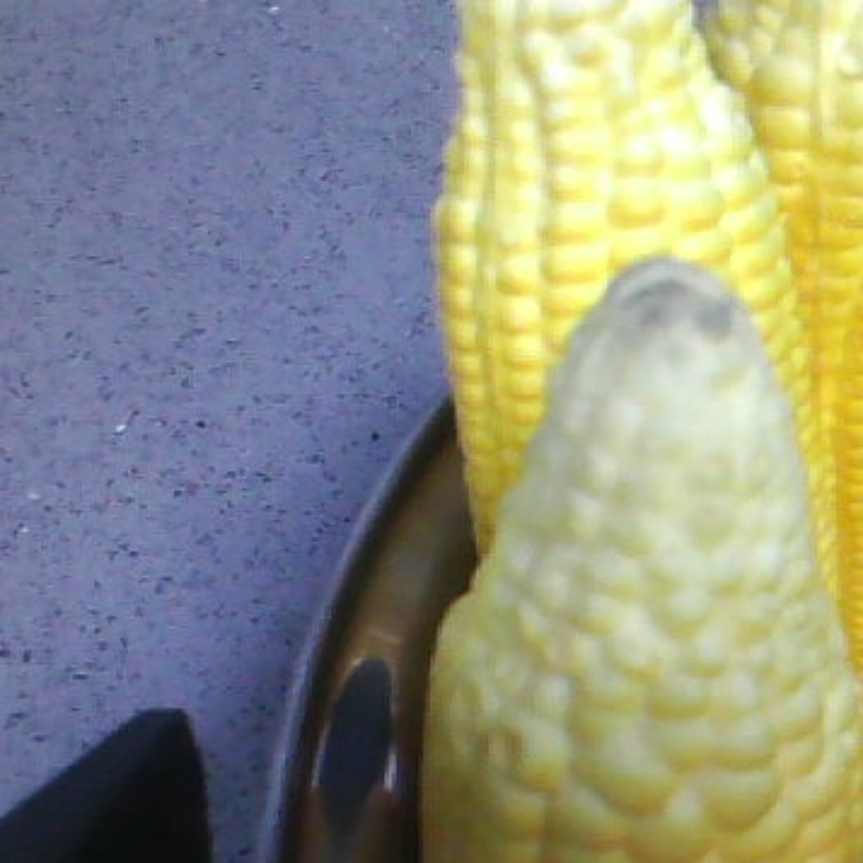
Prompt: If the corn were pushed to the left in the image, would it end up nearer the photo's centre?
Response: yes

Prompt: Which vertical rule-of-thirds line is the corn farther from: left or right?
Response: left

